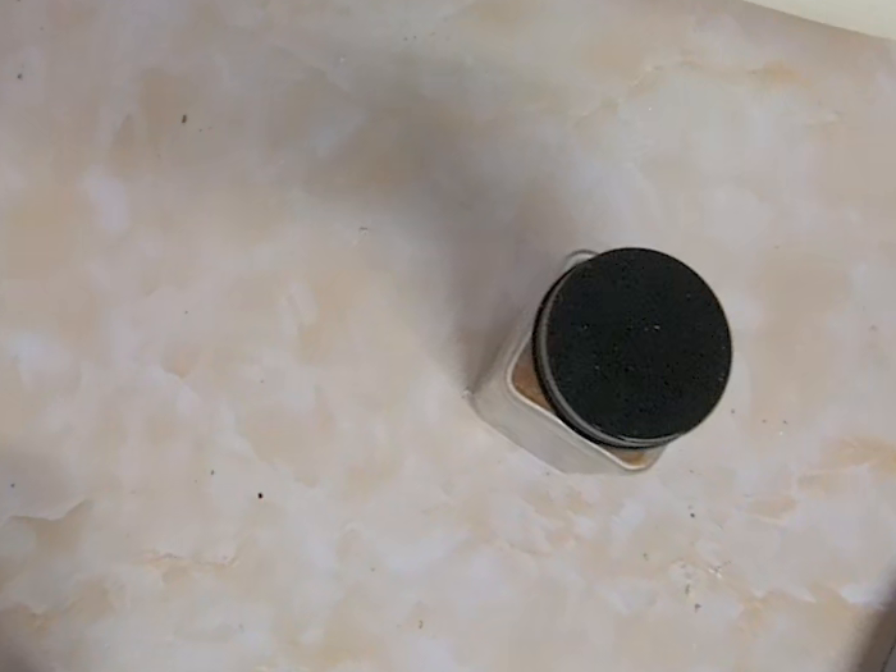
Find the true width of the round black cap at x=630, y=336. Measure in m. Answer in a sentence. The true width of the round black cap at x=630, y=336 is 0.043 m.
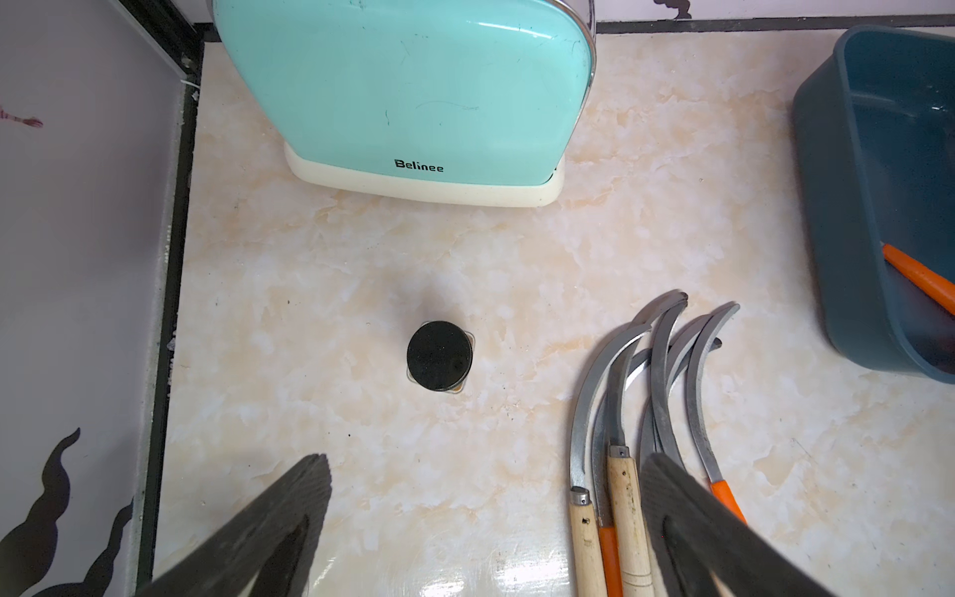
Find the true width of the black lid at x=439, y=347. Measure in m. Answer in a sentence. The true width of the black lid at x=439, y=347 is 0.041 m.
